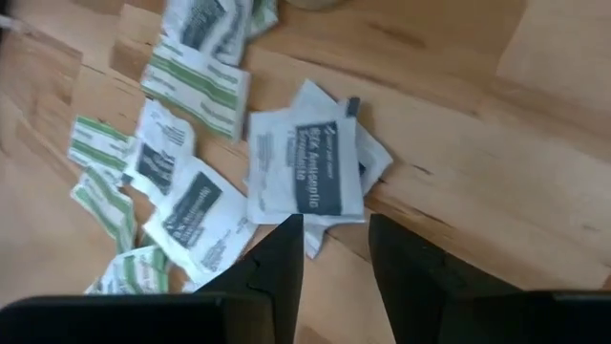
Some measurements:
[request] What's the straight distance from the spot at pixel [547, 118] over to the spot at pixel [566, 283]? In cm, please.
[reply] 4.9 cm
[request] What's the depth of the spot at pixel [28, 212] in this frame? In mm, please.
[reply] 283 mm
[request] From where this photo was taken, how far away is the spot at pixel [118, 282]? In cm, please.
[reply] 19.6 cm
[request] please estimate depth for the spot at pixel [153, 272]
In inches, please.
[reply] 7.0 in
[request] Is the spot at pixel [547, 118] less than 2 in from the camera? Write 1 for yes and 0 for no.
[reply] 0
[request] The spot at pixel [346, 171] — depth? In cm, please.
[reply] 11.9 cm
